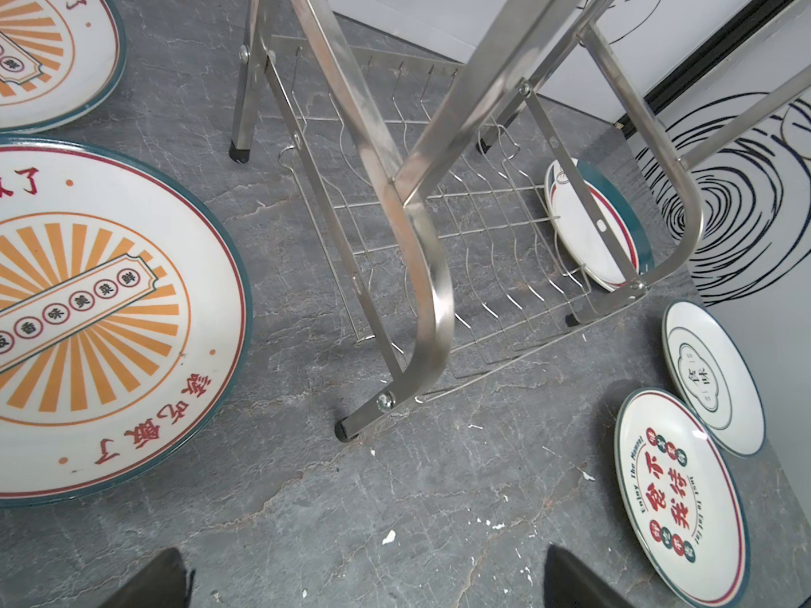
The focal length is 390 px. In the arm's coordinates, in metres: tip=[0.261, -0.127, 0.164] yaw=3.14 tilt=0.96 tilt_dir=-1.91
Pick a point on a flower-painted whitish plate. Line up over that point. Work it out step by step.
Flower-painted whitish plate: at (36, 312)
Spot straight below the gripper: (248, 547)
Gap right in the image ≈ -0.129 m
Gap up in the image ≈ 0.115 m
Image right, in the arm's axes = (cos(yaw), sin(yaw)) = (cos(3.14), sin(3.14)) = (-1.000, 0.002)
Image up, in the arm's axes = (-sin(yaw), cos(yaw)) = (-0.002, -1.000)
Move = gap right * image right + gap up * image up = -0.129 * (-1.000, 0.002) + 0.115 * (-0.002, -1.000) = (0.129, -0.115) m
New position = tip + move = (0.261, -0.127) + (0.129, -0.115) = (0.390, -0.242) m
Distance to move = sqrt(0.129^2 + (-0.115)^2) = 0.173 m
Lined up before the move (within 0.02 m)? 0.173 >= 0.02, so no
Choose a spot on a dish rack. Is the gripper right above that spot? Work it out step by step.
Dish rack: at (487, 284)
Spot straight below the gripper: (248, 547)
Gap right in the image ≈ 0.216 m
Gap up in the image ≈ 0.223 m
Image right, in the arm's axes = (cos(yaw), sin(yaw)) = (cos(3.14), sin(3.14)) = (-1.000, 0.002)
Image up, in the arm's axes = (-sin(yaw), cos(yaw)) = (-0.002, -1.000)
Move = gap right * image right + gap up * image up = 0.216 * (-1.000, 0.002) + 0.223 * (-0.002, -1.000) = (-0.216, -0.223) m
New position = tip + move = (0.261, -0.127) + (-0.216, -0.223) = (0.045, -0.350) m
Distance to move = sqrt((-0.216)^2 + (-0.223)^2) = 0.310 m
Lined up (within 0.02 m)? 0.310 >= 0.02, so no
